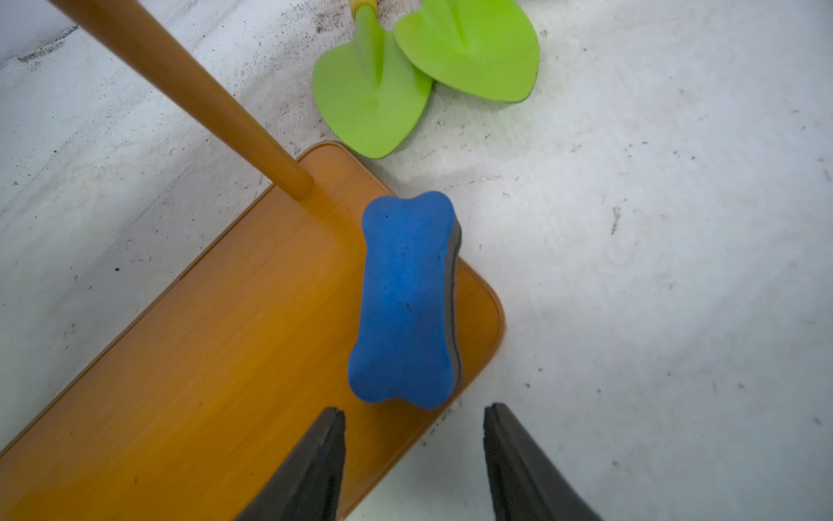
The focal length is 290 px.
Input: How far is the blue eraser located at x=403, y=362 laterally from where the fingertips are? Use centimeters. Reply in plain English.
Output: 0.3 cm left to line up with the blue eraser located at x=403, y=362.
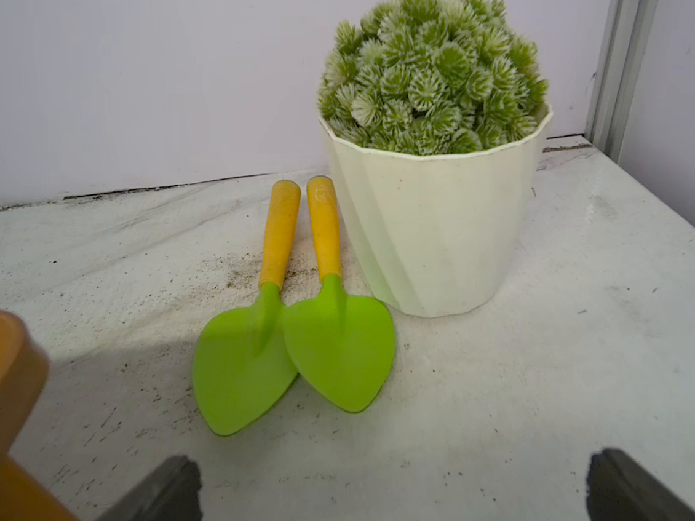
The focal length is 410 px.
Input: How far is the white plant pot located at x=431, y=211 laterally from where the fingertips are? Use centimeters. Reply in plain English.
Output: 2.0 cm right to line up with the white plant pot located at x=431, y=211.
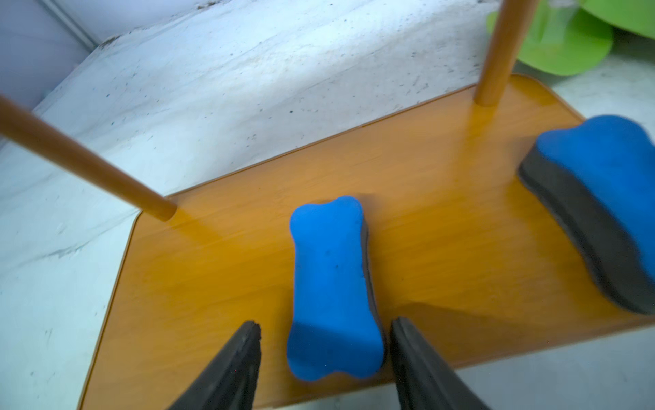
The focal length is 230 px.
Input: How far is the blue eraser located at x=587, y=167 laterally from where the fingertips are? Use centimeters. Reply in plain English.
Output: 10.4 cm right to line up with the blue eraser located at x=587, y=167.
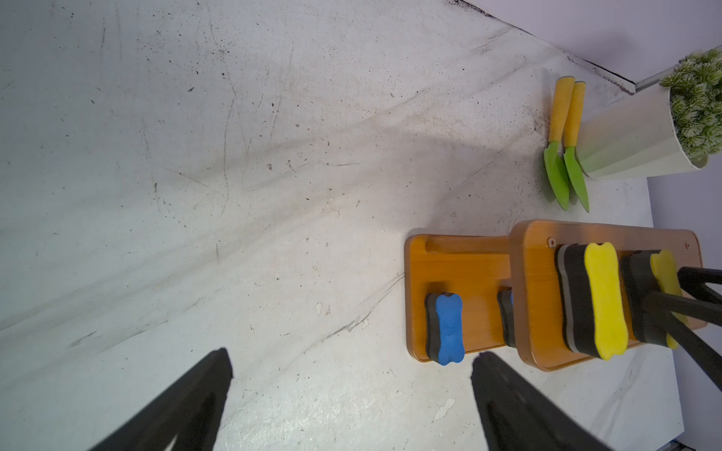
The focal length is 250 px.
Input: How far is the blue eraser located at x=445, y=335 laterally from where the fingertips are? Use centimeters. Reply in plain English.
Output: 9.8 cm right to line up with the blue eraser located at x=445, y=335.
